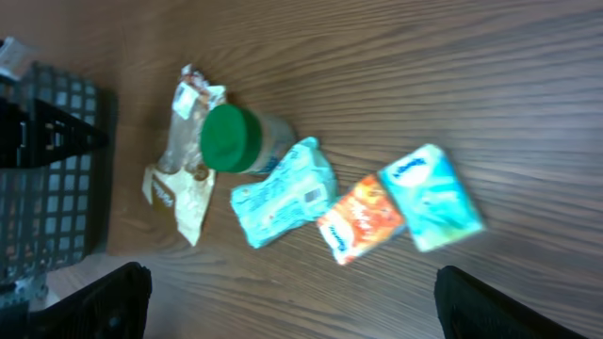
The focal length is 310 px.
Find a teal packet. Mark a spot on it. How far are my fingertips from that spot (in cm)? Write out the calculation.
Where the fingertips would meet: at (298, 280), depth ≈ 9.5 cm
Teal packet: at (279, 202), depth ≈ 32.2 cm
Forward = object depth − fingertip depth = 32.2 − 9.5 = 22.7 cm
Right of the fingertips ≈ -2.0 cm
Down from the fingertips ≈ 0.2 cm
Straight-line distance = √(forward² + right² + down²) = √(22.7² + (-2.0)² + 0.2²) = 22.8 cm
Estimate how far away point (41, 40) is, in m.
0.91
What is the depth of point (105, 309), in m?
0.07
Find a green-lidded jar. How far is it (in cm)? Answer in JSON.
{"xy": [248, 139], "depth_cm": 27.6}
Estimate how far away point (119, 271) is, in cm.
8.2
